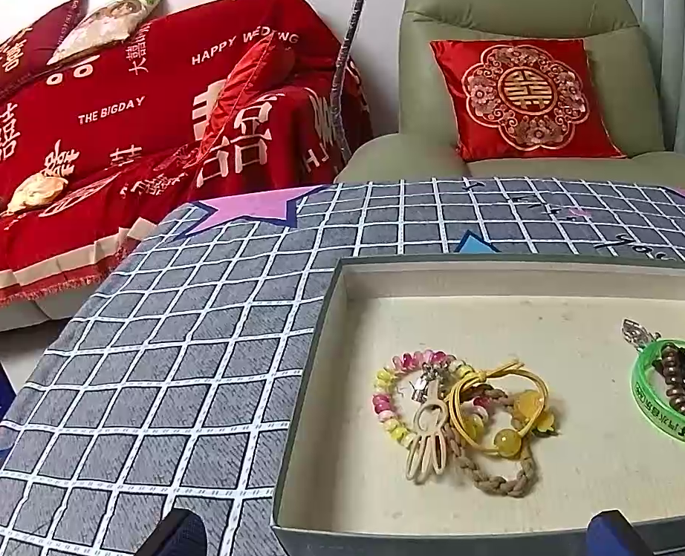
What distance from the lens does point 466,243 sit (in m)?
0.410

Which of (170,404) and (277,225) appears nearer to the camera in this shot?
(170,404)

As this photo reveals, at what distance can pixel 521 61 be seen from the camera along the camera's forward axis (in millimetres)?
1015

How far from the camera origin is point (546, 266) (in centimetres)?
30.7

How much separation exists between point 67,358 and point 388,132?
1.480 metres

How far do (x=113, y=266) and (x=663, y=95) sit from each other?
1665 mm

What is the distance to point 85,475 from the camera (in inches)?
9.12

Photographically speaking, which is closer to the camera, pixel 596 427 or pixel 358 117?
pixel 596 427

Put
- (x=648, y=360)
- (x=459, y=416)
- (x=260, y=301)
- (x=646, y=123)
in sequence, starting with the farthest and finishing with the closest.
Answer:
(x=646, y=123)
(x=260, y=301)
(x=648, y=360)
(x=459, y=416)

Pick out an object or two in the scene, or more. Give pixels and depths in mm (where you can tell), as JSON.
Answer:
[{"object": "green bangle", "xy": [683, 394]}, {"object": "red-covered sofa", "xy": [131, 134], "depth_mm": 1528}, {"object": "green armchair", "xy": [524, 75], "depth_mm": 1007}, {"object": "shallow grey tray", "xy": [434, 546], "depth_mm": 145}]

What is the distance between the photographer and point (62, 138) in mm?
1560

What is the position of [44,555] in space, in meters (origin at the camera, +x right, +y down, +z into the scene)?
(-0.177, 0.141, 0.184)

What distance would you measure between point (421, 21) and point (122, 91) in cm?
108.3

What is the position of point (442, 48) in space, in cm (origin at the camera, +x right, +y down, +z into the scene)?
(24.0, -62.8, 110.3)

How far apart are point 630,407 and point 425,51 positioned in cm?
119.2

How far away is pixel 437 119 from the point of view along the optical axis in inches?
45.34

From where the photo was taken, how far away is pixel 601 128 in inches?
38.77

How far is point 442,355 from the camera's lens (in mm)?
261
